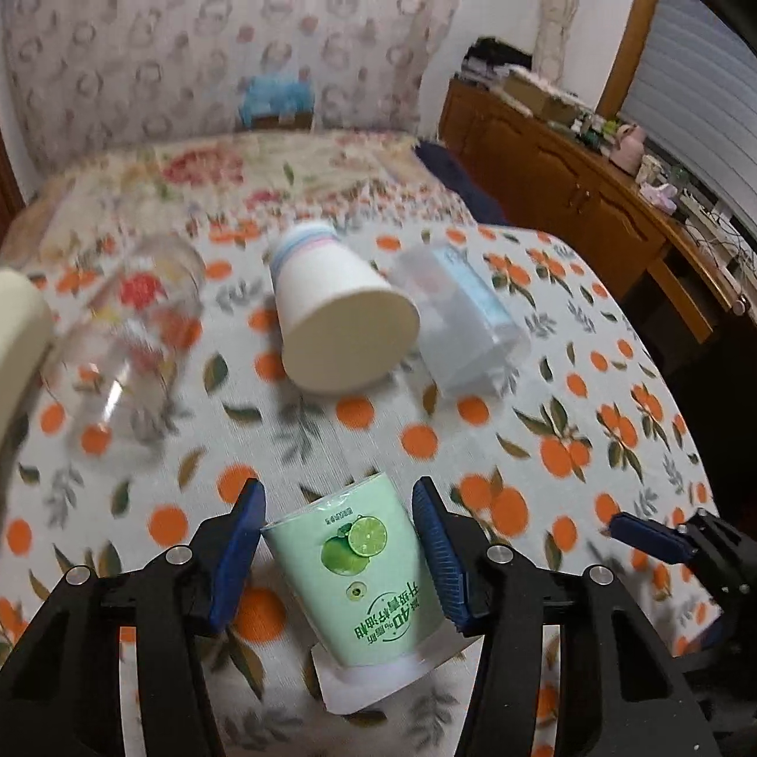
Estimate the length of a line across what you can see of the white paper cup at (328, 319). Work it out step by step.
Real size ≈ 9.2 cm
Endpoints: (269, 263), (386, 375)
Size in pixels = sqrt((386 - 269)^2 + (375 - 263)^2) = 162 px
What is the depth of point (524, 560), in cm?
7.2
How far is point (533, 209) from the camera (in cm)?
125.4
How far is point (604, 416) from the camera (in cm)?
21.6
